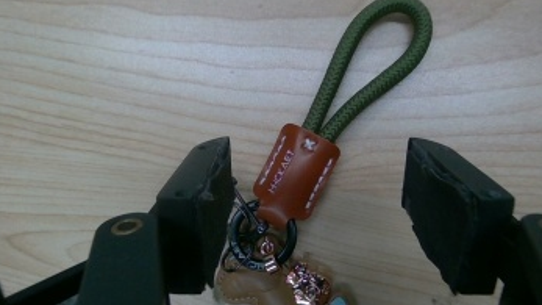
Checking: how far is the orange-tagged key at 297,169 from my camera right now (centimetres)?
About 13.0 centimetres.
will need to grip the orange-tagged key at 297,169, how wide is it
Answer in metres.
About 0.025 metres.
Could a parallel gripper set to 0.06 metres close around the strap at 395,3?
Yep.
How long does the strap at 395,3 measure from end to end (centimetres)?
About 6.5 centimetres.
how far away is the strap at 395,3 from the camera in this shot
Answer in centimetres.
About 13.1 centimetres.
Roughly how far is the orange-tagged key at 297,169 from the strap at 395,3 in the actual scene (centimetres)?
About 7.4 centimetres.
